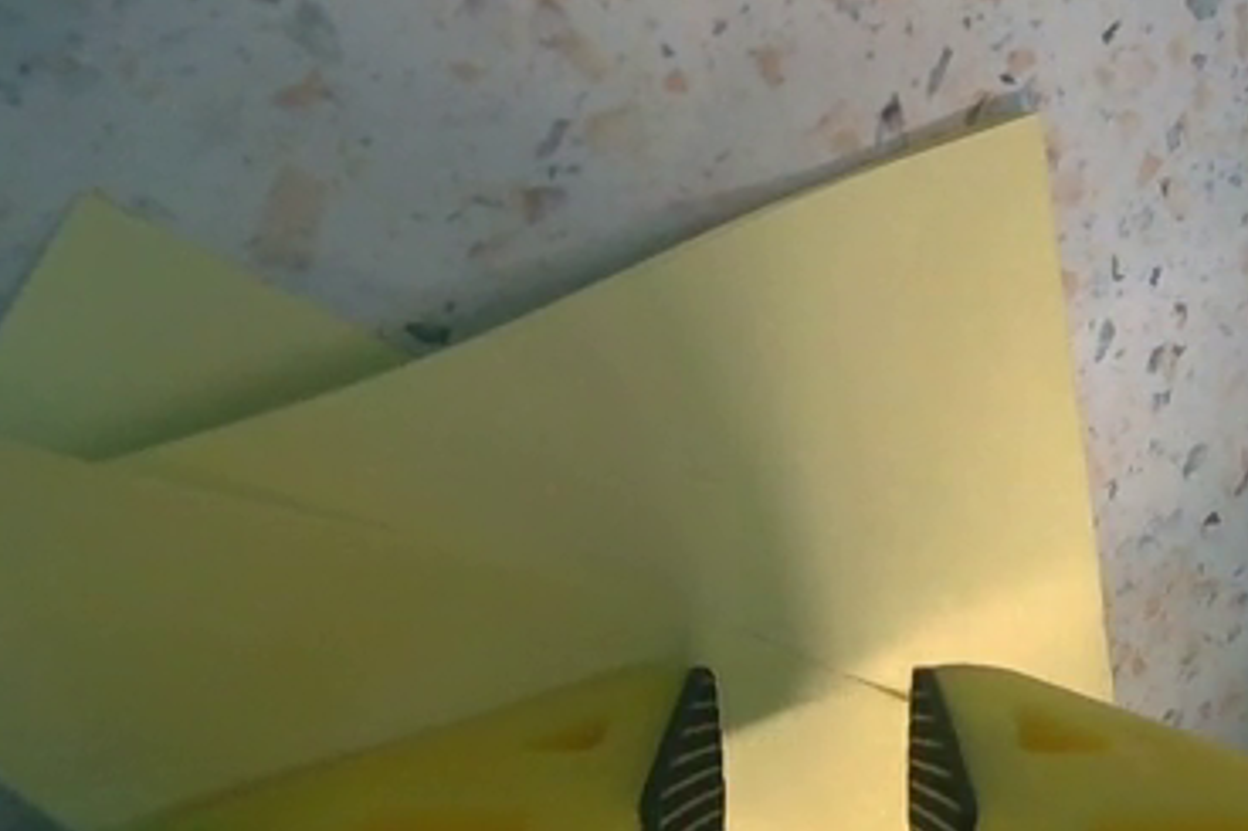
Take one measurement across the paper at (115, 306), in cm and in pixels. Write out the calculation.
Physical size ~ 1.3 cm
Edge pixels: (84, 202), (155, 439)
Size in pixels = sqrt((155 - 84)**2 + (439 - 202)**2) = 247 px
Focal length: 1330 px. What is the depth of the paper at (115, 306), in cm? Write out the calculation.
Distance = focal length * physical size / size in pixels = 1330 * 1.3 / 247 = 7.0 cm
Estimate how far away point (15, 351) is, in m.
0.06
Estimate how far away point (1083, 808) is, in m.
0.07
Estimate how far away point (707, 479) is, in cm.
9.0
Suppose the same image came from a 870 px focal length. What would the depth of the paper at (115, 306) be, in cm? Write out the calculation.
Distance = focal length * physical size / size in pixels = 870 * 1.3 / 247 = 4.6 cm
